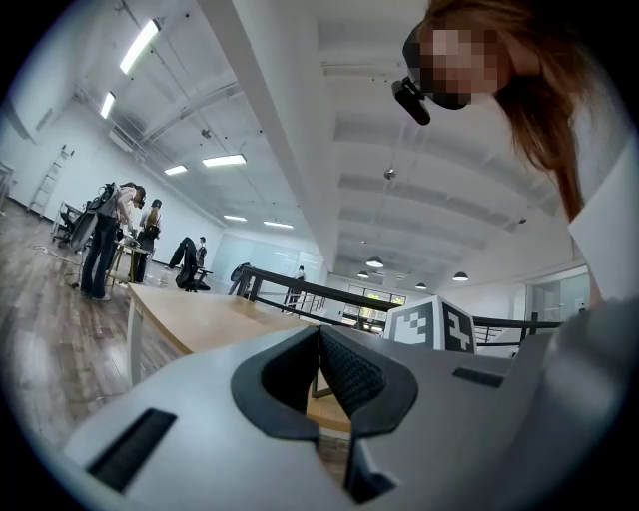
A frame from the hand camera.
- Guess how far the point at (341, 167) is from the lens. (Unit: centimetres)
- Maybe 315 centimetres.
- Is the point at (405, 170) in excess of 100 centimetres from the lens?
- yes
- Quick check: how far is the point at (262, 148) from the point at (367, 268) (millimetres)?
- That's roughly 6350 millimetres.
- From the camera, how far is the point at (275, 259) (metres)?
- About 6.19 metres.
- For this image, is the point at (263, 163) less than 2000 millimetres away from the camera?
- no
